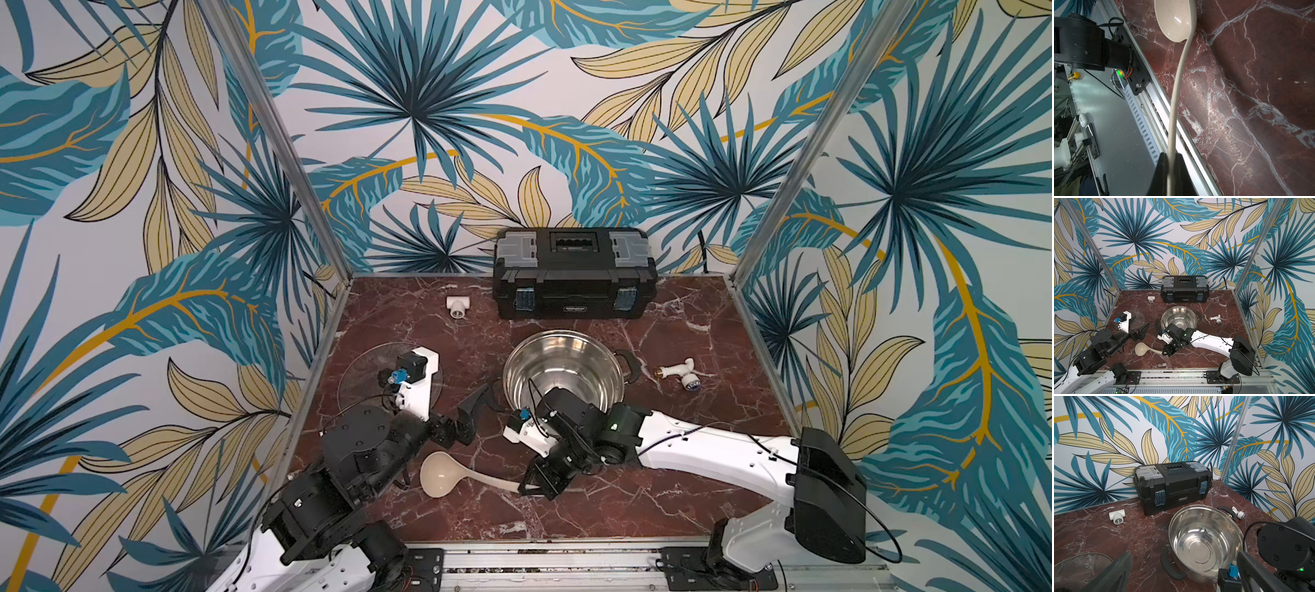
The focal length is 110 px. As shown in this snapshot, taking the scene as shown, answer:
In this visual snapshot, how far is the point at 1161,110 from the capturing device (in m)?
0.254

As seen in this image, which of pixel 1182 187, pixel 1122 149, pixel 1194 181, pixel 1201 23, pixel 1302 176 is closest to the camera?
pixel 1182 187

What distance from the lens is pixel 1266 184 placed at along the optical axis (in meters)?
0.168

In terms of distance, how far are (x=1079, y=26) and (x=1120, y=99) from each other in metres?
0.208

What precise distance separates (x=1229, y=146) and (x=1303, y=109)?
99 mm

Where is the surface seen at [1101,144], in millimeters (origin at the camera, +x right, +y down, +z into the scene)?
(-348, 180, 424)

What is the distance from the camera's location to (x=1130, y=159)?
12.76 inches

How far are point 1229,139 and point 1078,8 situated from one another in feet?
2.070

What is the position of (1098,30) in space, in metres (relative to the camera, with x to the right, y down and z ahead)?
(-0.160, -0.117, 0.185)

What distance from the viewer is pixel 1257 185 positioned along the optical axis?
17.4 centimetres

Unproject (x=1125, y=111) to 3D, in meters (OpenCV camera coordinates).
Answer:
(-0.186, 0.040, 0.325)

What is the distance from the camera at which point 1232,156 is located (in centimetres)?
18.7

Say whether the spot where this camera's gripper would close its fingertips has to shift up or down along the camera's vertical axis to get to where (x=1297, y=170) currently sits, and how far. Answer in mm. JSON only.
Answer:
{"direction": "down", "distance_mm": 34}

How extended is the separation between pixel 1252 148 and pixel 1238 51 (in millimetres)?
134

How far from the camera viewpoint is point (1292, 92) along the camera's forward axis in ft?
0.483

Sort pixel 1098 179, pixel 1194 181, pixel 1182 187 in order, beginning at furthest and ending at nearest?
pixel 1098 179 > pixel 1194 181 > pixel 1182 187

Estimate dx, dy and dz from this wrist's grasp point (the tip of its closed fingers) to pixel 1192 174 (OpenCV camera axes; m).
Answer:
(0.025, 0.094, 0.130)

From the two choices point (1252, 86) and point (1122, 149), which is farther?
point (1122, 149)

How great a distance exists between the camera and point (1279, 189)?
16.2cm

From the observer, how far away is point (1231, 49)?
0.572ft

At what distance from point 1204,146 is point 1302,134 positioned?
0.417ft

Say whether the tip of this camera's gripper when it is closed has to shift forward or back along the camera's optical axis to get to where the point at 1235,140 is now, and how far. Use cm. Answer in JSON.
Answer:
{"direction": "forward", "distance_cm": 8.8}

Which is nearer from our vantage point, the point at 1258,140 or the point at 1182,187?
the point at 1182,187

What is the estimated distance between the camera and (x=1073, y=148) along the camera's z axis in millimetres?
617

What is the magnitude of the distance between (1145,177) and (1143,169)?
0.069 ft

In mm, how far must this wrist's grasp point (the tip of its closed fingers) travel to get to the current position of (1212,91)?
128

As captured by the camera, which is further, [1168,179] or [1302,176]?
[1302,176]
